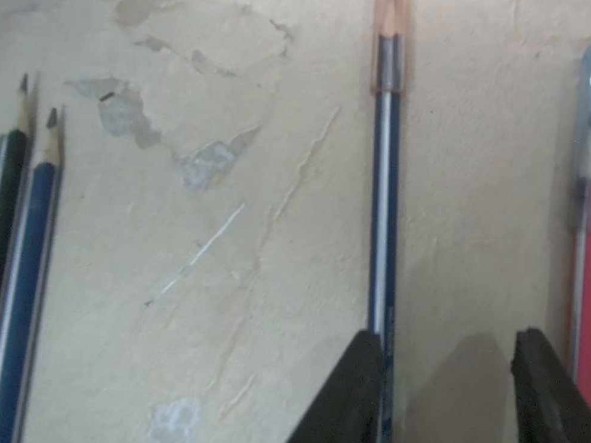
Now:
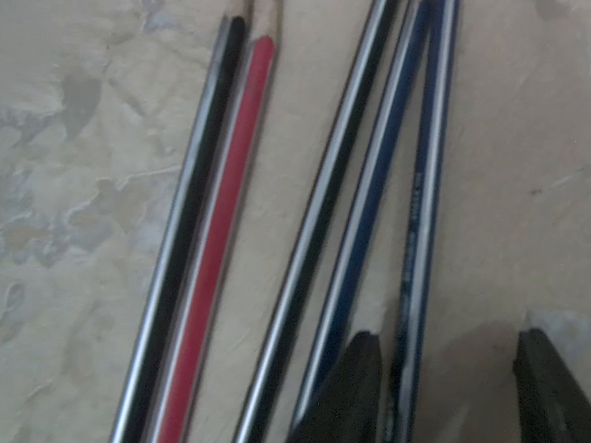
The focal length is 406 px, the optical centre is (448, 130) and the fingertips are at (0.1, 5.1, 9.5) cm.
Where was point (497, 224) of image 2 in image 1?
[122, 342]
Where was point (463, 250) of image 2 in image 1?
[98, 373]
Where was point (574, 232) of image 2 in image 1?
[181, 328]
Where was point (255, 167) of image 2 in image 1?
out of view
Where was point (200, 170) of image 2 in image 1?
out of view
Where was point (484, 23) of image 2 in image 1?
[97, 166]
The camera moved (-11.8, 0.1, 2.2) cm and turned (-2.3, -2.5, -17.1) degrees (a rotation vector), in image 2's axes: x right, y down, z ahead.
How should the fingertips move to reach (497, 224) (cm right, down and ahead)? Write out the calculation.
In image 1: (122, 342)
Lens distortion: small
Without the rotation = (122, 342) rotated by (2.3, 2.5, 17.1) degrees = (112, 218)
Disparity in x = 112 - 497 = -385 px
Pixels from centre = 112 - 448 = -336 px
Depth = (focal length * move right - pixels from centre * move ahead) / disparity = (406 * (-11.8) - (-336) * 2.2) / (-385) = (-4790.8 - (-739.2)) / (-385) = -4051.6 / (-385) = 10.5 cm
Right of the camera = (x - centre x) * depth / focal length = (497 - 448) * 10.5 / 406 = 1.3 cm
Down from the camera = (y - centre y) * depth / focal length = (224 - 130) * 10.5 / 406 = 2.4 cm
From the fingertips = (right, down, depth) - fingertips = (1.3, 2.4, 10.5) - (0.1, 5.1, 9.5) = (1.2, -2.7, 1.0) cm
Between the fingers? no
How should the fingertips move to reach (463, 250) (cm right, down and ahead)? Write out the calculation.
In image 1: (98, 373)
Lens distortion: small
Without the rotation = (98, 373) rotated by (2.3, 2.5, 17.1) degrees = (83, 239)
Disparity in x = 83 - 463 = -380 px
Pixels from centre = 83 - 448 = -365 px
Depth = (focal length * move right - pixels from centre * move ahead) / disparity = (406 * (-11.8) - (-365) * 2.2) / (-380) = (-4790.8 - (-803)) / (-380) = -3987.8 / (-380) = 10.5 cm
Right of the camera ~ 0.4 cm
Down from the camera ~ 2.9 cm
From the fingertips = (right, down, depth) - fingertips = (0.4, 2.9, 10.5) - (0.1, 5.1, 9.5) = (0.3, -2.2, 1.0) cm
Between the fingers? no
